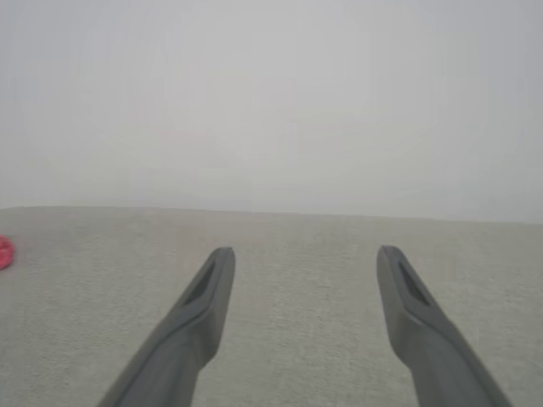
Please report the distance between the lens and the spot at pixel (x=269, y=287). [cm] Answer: About 32.3 cm.
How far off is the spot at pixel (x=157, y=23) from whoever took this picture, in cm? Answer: 55.6 cm, roughly.
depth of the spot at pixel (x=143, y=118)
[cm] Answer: Depth: 64.1 cm.
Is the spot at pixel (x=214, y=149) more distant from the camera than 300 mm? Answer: yes
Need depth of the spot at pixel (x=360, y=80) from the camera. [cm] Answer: Estimated at 52.3 cm.
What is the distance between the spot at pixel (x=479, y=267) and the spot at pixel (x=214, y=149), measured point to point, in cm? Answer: 46.3 cm
